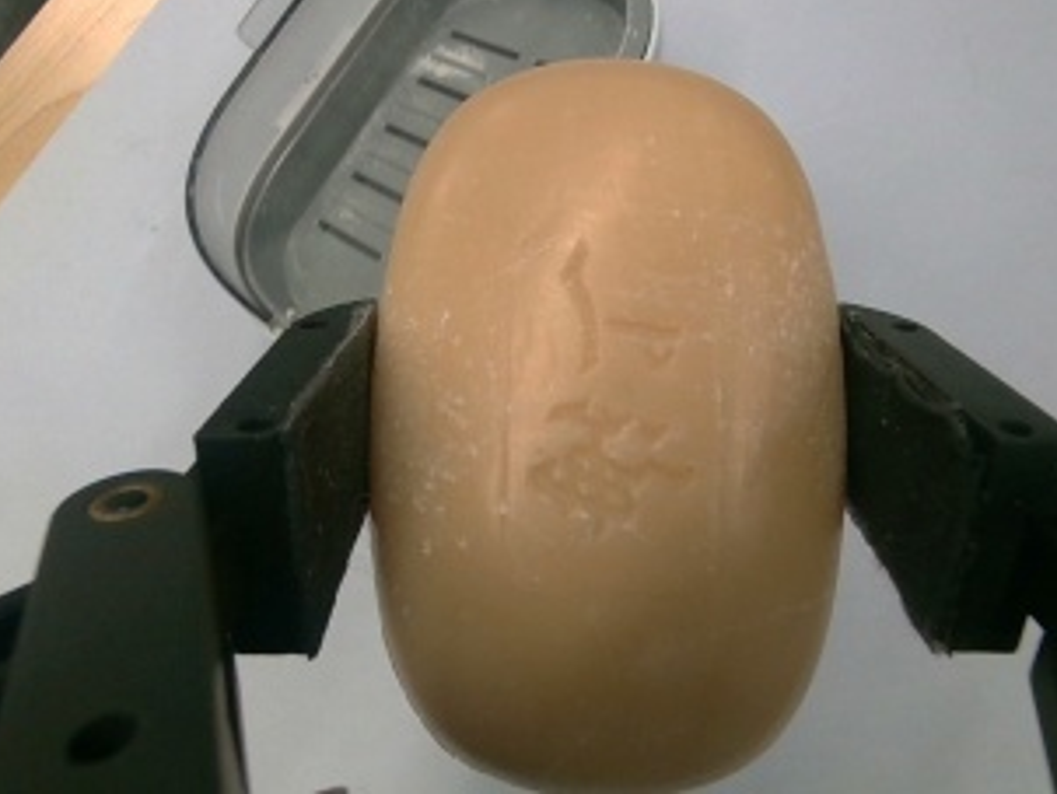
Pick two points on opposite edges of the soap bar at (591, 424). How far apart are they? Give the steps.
Actual size: about 5.7 cm
Edges: (372, 424), (841, 424)
Apparent size = 841 - 372 = 469 px
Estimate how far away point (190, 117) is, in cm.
25.2
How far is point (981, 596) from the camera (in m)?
0.076
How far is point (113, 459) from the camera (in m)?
0.234
